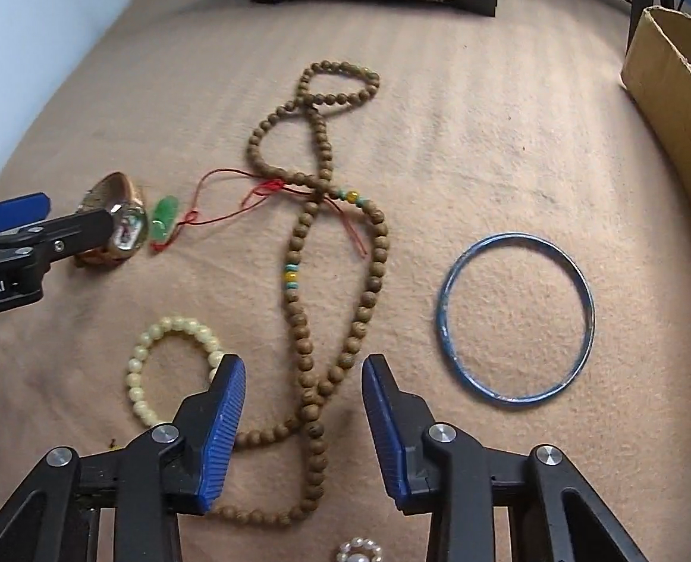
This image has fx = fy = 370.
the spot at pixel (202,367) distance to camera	6.1 in.
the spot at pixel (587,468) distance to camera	4.3 in.
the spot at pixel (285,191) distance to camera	7.0 in.
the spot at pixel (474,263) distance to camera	5.8 in.
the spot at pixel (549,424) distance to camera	4.7 in.
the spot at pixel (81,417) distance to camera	6.1 in.
